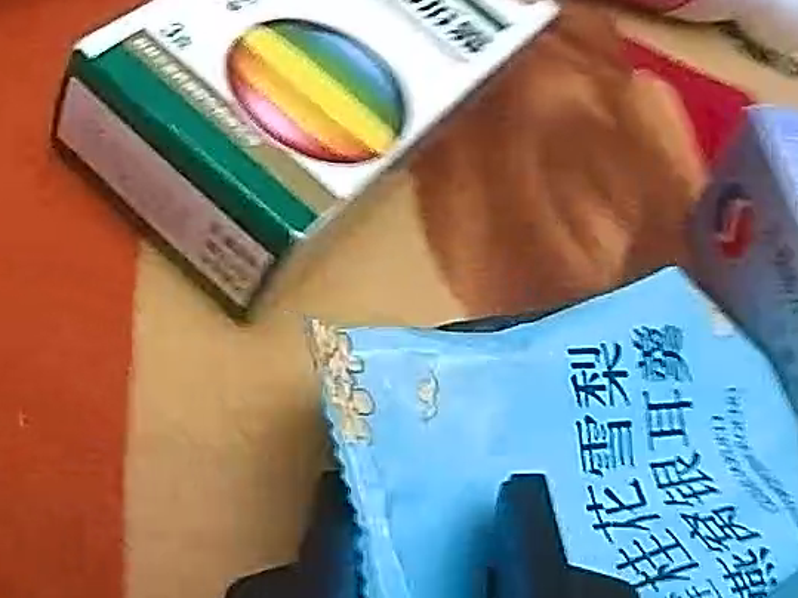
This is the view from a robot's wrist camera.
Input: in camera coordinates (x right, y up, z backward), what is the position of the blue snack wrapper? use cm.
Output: [2.4, -3.0, -13.3]
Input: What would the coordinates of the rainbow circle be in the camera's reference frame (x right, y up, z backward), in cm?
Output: [-2.3, 3.3, -15.1]
